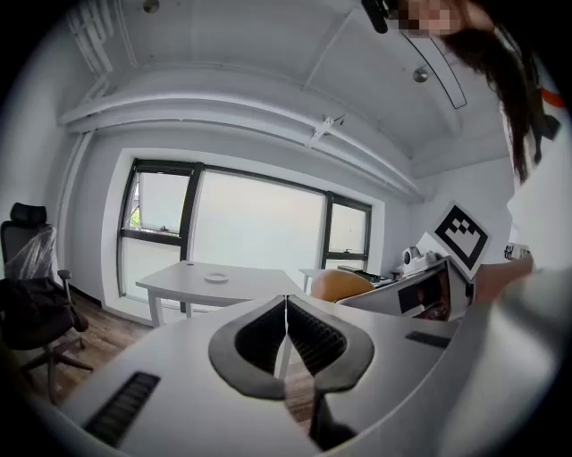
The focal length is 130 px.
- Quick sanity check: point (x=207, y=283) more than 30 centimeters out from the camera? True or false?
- true
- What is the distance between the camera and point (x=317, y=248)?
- Looks like 177.0 centimeters.
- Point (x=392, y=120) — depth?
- Estimated at 150.3 centimeters.
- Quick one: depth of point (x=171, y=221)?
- 129.5 centimeters from the camera.
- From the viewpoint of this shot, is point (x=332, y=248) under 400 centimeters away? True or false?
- true
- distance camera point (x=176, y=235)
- That's 123.2 centimeters.
